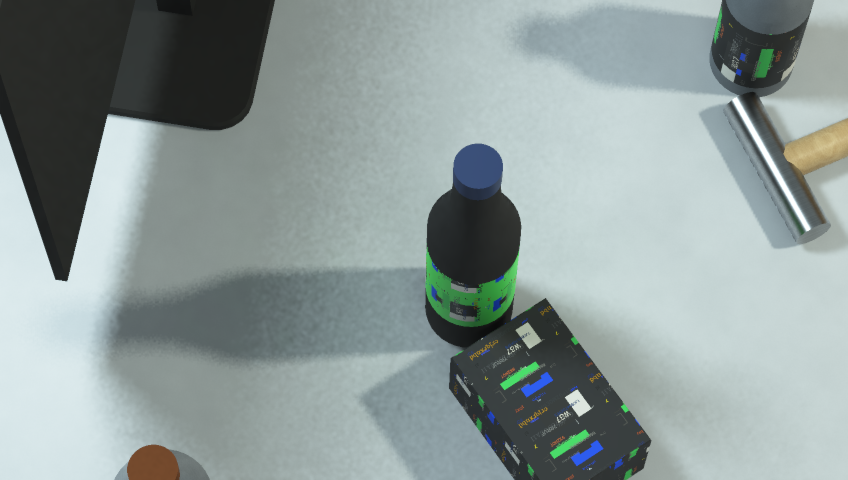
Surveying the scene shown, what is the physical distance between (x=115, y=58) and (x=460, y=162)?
0.291 meters

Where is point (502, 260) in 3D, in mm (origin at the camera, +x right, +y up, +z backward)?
(50, -13, -1606)

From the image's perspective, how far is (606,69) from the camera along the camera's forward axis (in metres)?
1.816

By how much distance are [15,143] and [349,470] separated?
0.365 m

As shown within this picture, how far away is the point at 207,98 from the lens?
5.883 feet

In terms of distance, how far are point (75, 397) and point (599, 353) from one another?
356 millimetres

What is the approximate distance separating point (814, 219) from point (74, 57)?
1.715ft

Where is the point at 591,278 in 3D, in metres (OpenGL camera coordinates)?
(0.115, -0.026, -1.753)

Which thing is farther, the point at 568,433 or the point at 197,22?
the point at 197,22

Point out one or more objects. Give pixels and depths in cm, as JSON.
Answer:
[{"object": "bottle", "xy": [472, 251], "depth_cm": 159.2}, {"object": "hammer", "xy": [787, 162], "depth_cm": 176.0}]

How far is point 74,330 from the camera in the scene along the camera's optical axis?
5.692 ft

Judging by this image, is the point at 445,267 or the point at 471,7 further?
the point at 471,7

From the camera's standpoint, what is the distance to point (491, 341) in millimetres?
1669

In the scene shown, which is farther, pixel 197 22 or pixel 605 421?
pixel 197 22

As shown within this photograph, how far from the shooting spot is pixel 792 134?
5.895 ft

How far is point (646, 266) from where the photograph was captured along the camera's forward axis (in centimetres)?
175.7

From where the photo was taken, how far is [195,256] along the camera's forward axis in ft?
5.764

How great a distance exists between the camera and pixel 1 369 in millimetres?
1724
